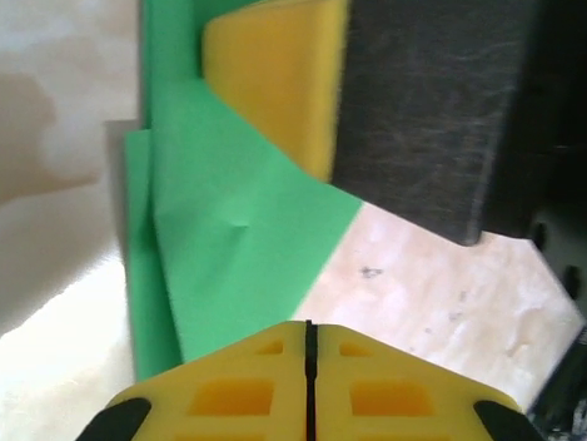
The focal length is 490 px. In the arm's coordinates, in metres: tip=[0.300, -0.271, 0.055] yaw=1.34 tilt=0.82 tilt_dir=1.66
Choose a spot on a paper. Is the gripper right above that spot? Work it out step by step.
Paper: pixel (248, 229)
Where the gripper would land: (192, 279)
Error right in the picture ≈ 0.017 m
Error up in the picture ≈ 0.009 m
Picture right, in the arm's axes = (cos(yaw), sin(yaw)) = (cos(1.34), sin(1.34)) = (0.229, 0.973)
Picture up, in the arm's axes = (-sin(yaw), cos(yaw)) = (-0.973, 0.229)
Move = error right · picture right + error up · picture up = 0.017 · (0.229, 0.973) + 0.009 · (-0.973, 0.229) = (-0.005, 0.019) m
Goal = tip + move = (0.300, -0.271) + (-0.005, 0.019) = (0.295, -0.252) m
Length of the move = √((-0.005)² + 0.019²) = 0.01965 m
Lined up (within 0.02 m)? 0.01965 < 0.02, so yes
